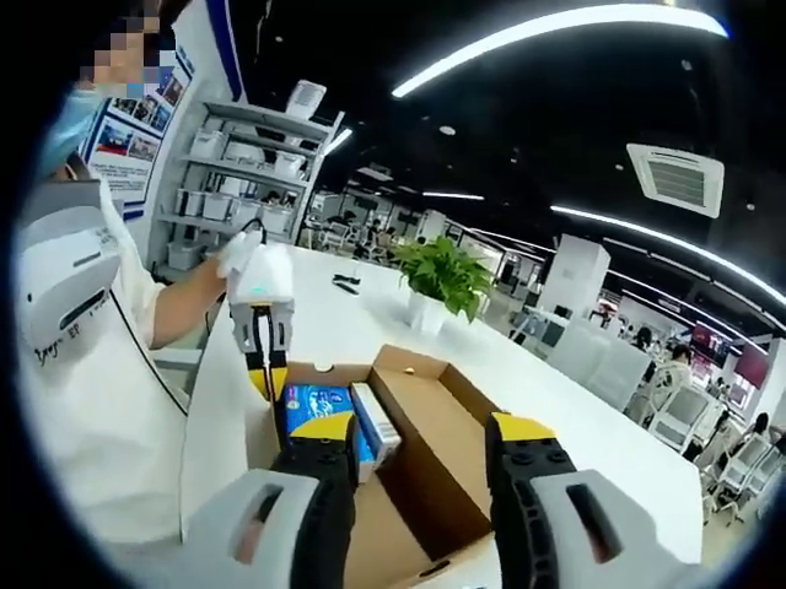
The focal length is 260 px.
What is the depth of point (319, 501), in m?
0.052
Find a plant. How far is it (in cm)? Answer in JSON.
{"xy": [440, 270], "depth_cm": 83.0}
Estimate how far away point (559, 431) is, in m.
0.510
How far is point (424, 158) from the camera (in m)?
4.245
